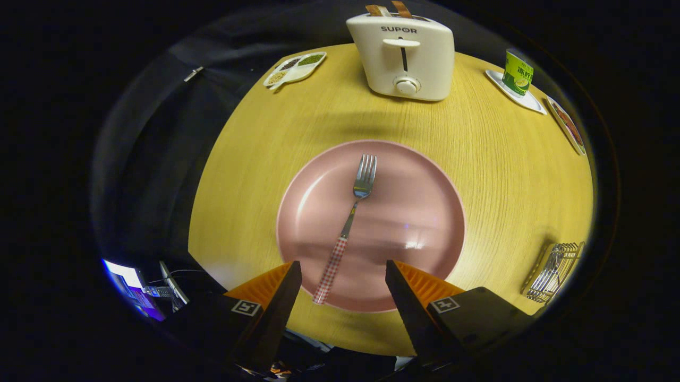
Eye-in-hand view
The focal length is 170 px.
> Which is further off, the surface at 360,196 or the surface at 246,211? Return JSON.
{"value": "surface at 246,211"}
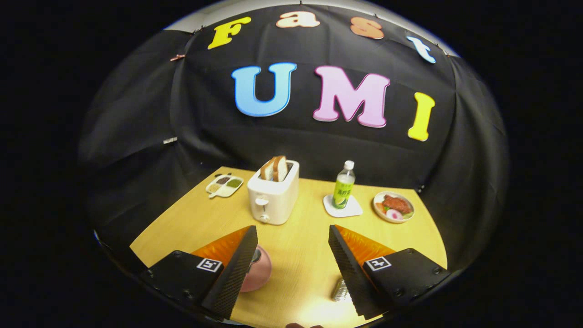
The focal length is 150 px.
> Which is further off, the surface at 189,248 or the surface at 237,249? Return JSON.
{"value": "surface at 189,248"}
